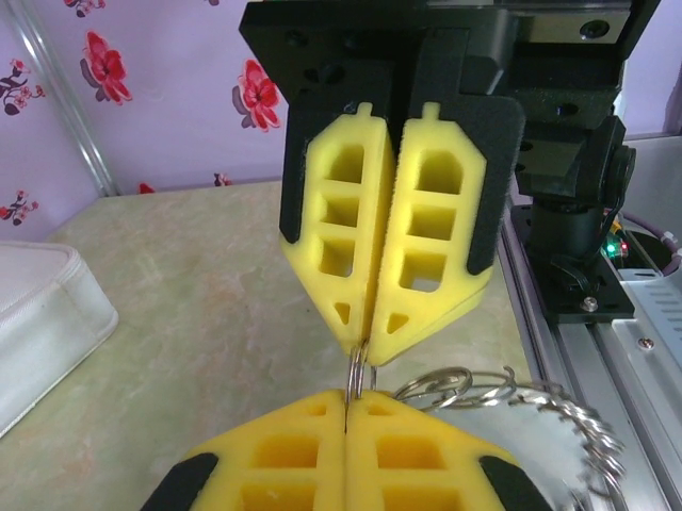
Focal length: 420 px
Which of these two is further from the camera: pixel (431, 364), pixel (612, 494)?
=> pixel (431, 364)
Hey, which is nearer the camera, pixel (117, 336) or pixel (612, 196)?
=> pixel (612, 196)
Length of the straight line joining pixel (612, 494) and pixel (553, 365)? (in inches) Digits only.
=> 3.9
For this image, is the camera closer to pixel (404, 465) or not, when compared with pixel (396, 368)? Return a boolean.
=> True
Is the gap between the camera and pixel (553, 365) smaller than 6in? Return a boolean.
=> False
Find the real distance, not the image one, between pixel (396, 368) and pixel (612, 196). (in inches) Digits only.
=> 9.0
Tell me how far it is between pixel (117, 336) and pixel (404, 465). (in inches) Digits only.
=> 17.7
